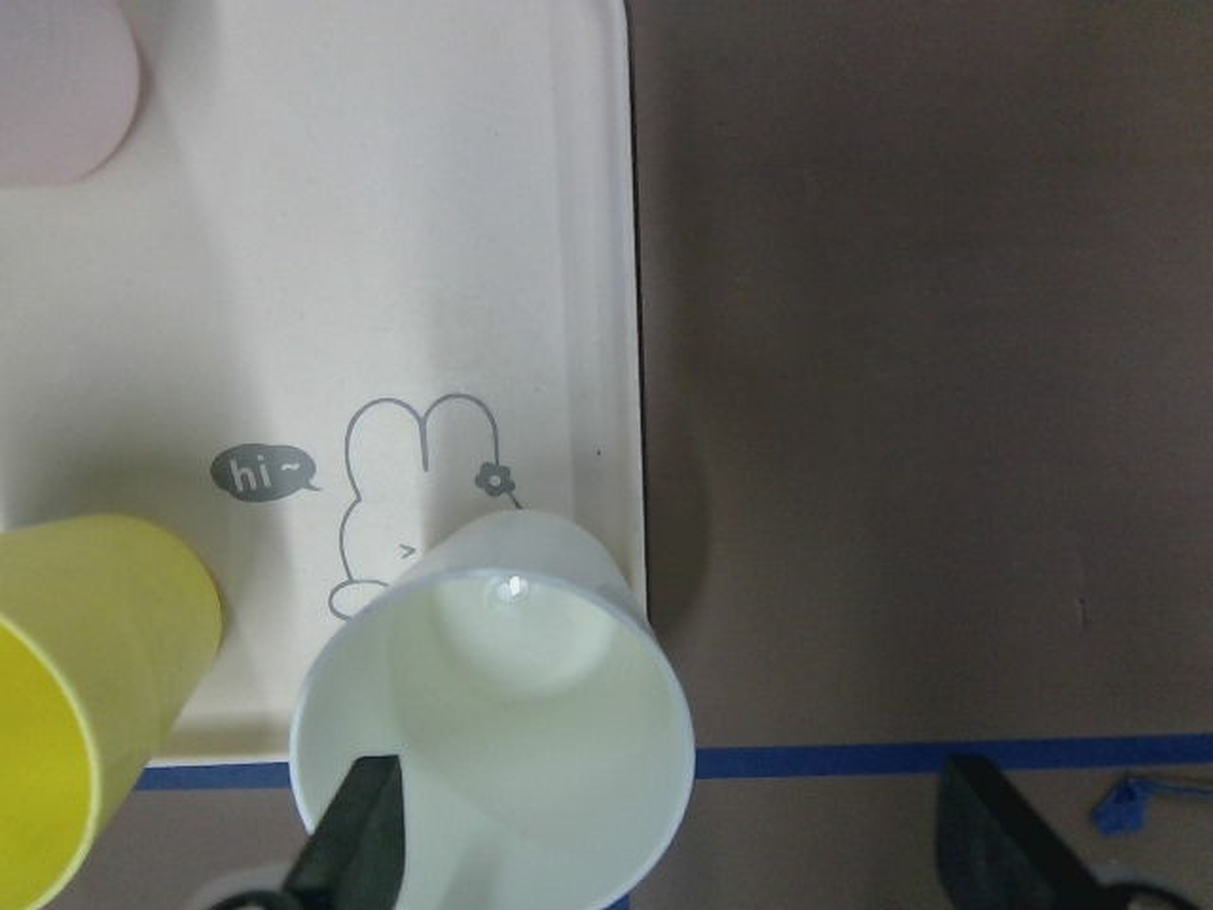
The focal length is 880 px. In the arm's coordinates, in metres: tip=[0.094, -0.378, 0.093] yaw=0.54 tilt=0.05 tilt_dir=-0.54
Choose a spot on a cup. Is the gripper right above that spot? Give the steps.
Cup: pixel (512, 672)
Going straight down, the gripper lands at: (675, 751)
Offset right in the image ≈ -0.039 m
Offset up in the image ≈ -0.017 m (measured in the arm's xy plane; from this camera angle, the point appears above the landing spot)
Image right, in the arm's axes = (cos(yaw), sin(yaw)) = (cos(0.54), sin(0.54)) = (0.858, 0.514)
Image up, in the arm's axes = (-sin(yaw), cos(yaw)) = (-0.514, 0.858)
Move = offset right · image right + offset up · image up = -0.039 · (0.858, 0.514) + (-0.017) · (-0.514, 0.858) = (-0.025, -0.035) m
New position = tip + move = (0.094, -0.378) + (-0.025, -0.035) = (0.069, -0.413) m
Length of the move = √((-0.025)² + (-0.035)²) = 0.043 m
Lined up (within 0.02 m)? 0.043 ≥ 0.02, so no
